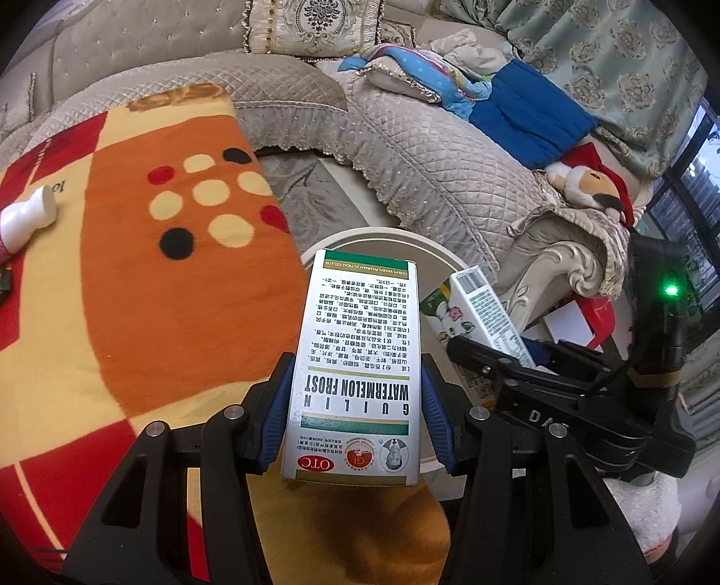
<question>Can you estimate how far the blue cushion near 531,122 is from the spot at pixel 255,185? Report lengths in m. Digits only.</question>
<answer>1.006</answer>
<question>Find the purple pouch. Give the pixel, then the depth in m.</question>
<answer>Not found</answer>
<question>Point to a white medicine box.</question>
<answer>360,360</answer>
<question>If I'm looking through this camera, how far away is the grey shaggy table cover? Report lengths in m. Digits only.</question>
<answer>No grey shaggy table cover in view</answer>
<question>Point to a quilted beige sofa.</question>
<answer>428,171</answer>
